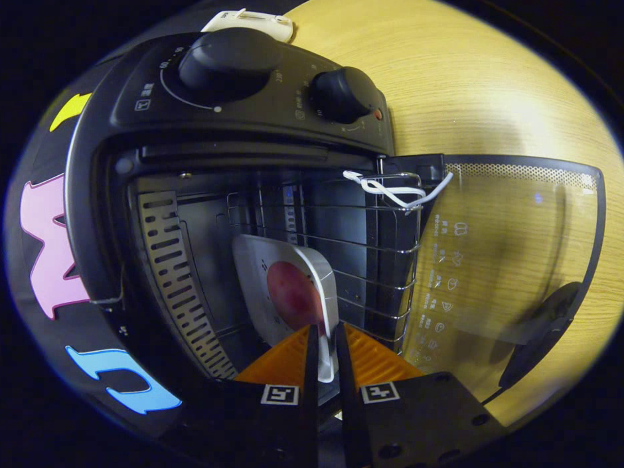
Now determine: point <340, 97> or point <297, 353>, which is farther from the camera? point <297, 353>
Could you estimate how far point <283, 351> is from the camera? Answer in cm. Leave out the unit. 10.5
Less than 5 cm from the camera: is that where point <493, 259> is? No.
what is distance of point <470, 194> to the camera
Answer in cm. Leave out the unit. 11.0
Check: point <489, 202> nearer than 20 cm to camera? Yes.
